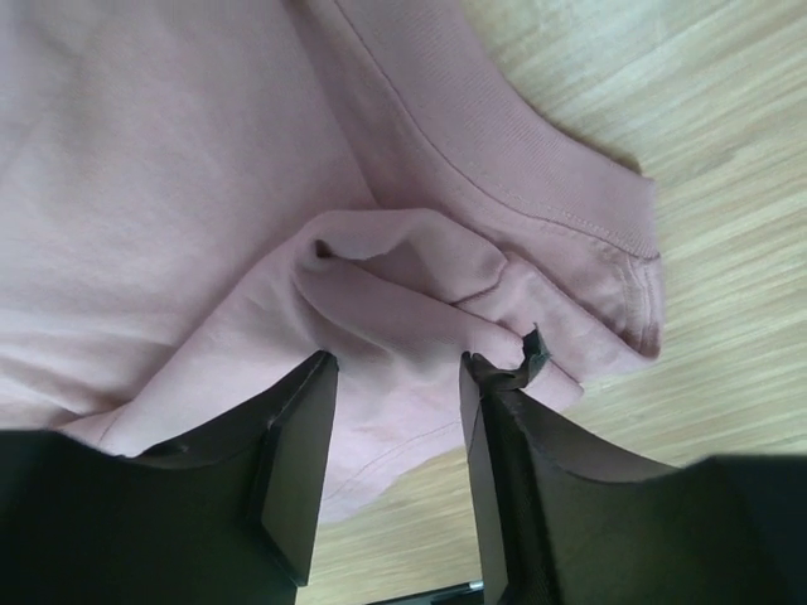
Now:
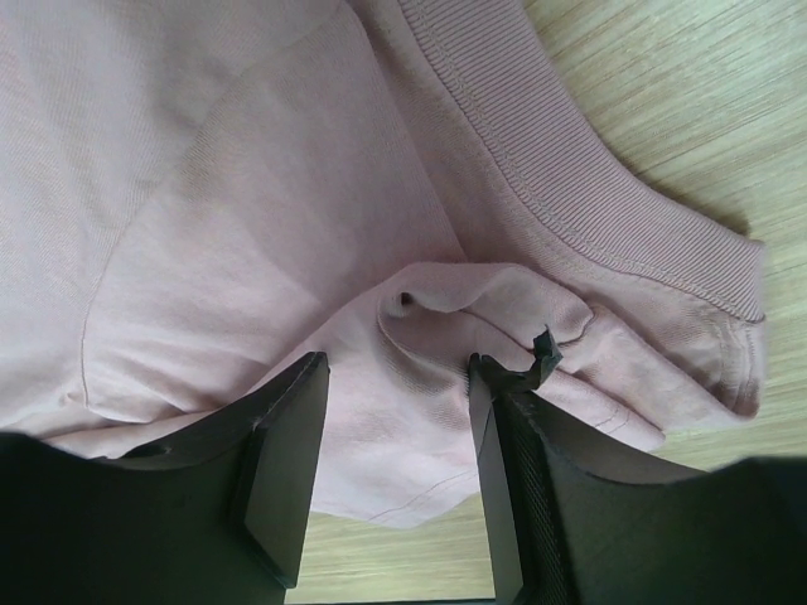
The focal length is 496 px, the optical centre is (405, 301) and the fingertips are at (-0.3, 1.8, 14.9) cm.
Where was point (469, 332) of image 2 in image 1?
[389, 282]
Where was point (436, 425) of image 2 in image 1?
[362, 394]
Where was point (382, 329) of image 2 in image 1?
[297, 288]
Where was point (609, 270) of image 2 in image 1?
[519, 214]
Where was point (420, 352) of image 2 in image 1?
[339, 310]
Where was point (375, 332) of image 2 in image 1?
[289, 291]
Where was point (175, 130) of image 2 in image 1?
[47, 55]
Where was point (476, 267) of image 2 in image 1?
[389, 214]
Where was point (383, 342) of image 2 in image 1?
[299, 301]
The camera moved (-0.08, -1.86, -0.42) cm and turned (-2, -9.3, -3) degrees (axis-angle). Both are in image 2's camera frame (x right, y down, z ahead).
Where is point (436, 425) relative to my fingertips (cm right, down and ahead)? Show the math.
In image 1: (362, 394)
Lens distortion: small
With the camera's turn undone = (362, 394) rotated by (2, 9.3, 3) degrees = (438, 376)
Shift in y = 376 − 425 = -49 px
Pixels from centre = 376 − 301 = 75 px
Depth = (focal length × move down − pixels from centre × move ahead) ÷ shift = (496 × (-1.86) − 75 × (-0.42)) ÷ (-49) = (-922.56 − (-31.5)) ÷ (-49) = -891.06 ÷ (-49) = 18.2 cm
Right of the camera = (x − centre x) × depth ÷ focal length = (436 − 405) × 18.2 ÷ 496 = 1.1 cm
Down from the camera = (y − centre y) × depth ÷ focal length = (425 − 301) × 18.2 ÷ 496 = 4.5 cm
From the fingertips = (right, down, depth) − fingertips = (1.1, 4.5, 18.2) − (-0.3, 1.8, 14.9) = (1.4, 2.7, 3.3) cm
Between the fingers? no
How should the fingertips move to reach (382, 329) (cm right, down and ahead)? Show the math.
In image 1: (297, 288)
Lens distortion: small
With the camera's turn undone = (297, 288) rotated by (2, 9.3, 3) degrees = (380, 268)
Shift in y = 268 − 329 = -61 px
Pixels from centre = 268 − 301 = -33 px
Depth = (focal length × move down − pixels from centre × move ahead) ÷ shift = (496 × (-1.86) − (-33) × (-0.42)) ÷ (-61) = (-922.56 − 13.86) ÷ (-61) = -936.42 ÷ (-61) = 15.4 cm
Right of the camera = (x − centre x) × depth ÷ focal length = (382 − 405) × 15.4 ÷ 496 = -0.7 cm
Down from the camera = (y − centre y) × depth ÷ focal length = (329 − 301) × 15.4 ÷ 496 = 0.9 cm
From the fingertips = (right, down, depth) − fingertips = (-0.7, 0.9, 15.4) − (-0.3, 1.8, 14.9) = (-0.4, -0.9, 0.5) cm
Between the fingers? maybe
